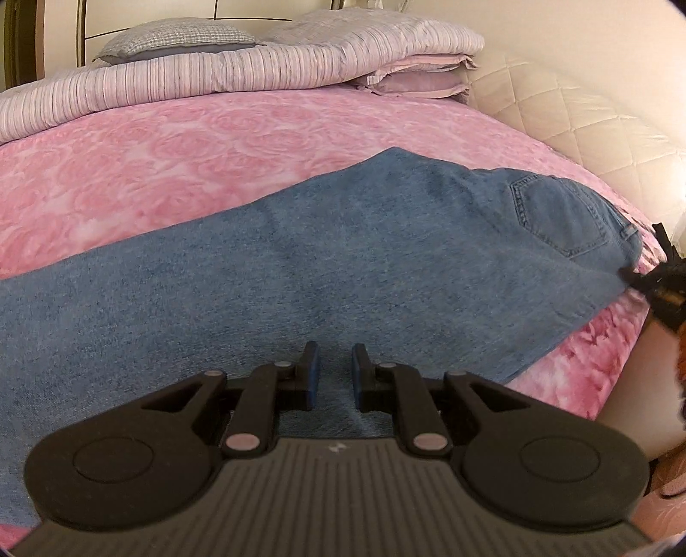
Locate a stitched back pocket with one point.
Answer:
(557, 214)

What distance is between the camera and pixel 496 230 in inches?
11.28

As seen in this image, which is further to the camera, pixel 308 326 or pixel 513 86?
pixel 513 86

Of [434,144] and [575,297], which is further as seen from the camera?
[434,144]

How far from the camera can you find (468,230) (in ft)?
0.91

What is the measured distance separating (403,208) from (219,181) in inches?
7.77

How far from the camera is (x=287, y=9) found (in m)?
1.54

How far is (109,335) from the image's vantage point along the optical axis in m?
0.15

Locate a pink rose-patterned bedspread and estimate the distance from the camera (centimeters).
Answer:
(150, 163), 33.8 centimeters

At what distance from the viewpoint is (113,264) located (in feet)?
0.61

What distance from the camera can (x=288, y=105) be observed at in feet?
1.91

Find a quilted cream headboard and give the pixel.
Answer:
[557, 107]

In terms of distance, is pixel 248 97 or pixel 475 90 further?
pixel 475 90

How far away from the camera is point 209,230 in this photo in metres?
0.23

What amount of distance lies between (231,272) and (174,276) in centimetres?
3.9

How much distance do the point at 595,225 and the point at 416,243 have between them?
0.26 m

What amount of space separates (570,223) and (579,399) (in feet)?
0.71

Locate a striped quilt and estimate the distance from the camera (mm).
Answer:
(171, 81), 524 mm

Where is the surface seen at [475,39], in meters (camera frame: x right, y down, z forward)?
(0.448, -0.780, 0.780)

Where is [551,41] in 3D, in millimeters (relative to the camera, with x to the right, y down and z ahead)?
(767, -845, 729)

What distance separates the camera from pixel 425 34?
2.337 ft
